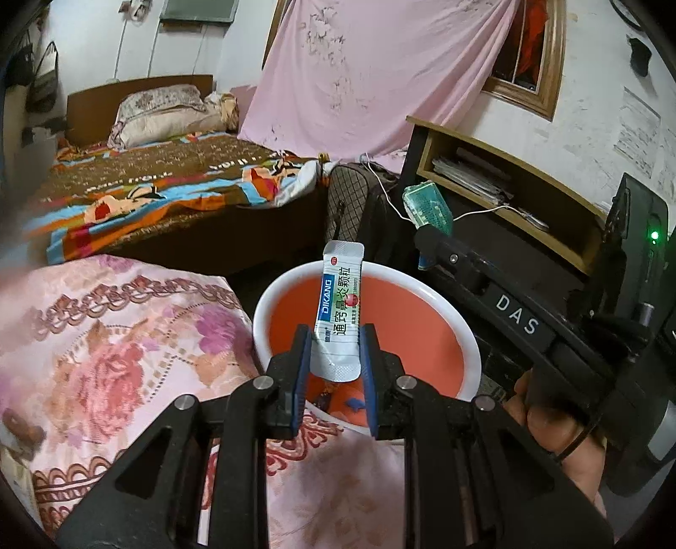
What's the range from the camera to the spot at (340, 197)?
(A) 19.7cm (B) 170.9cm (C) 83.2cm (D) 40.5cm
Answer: C
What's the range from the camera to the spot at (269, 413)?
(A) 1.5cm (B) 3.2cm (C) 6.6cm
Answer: C
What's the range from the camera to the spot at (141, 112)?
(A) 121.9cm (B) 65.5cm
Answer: A
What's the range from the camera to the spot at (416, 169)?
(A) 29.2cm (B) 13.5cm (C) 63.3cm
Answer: C
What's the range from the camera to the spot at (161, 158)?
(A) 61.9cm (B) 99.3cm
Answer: B
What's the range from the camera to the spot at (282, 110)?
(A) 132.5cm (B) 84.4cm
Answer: A
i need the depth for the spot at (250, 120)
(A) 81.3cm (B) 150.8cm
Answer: B
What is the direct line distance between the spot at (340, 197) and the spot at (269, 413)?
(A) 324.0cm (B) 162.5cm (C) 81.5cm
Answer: C
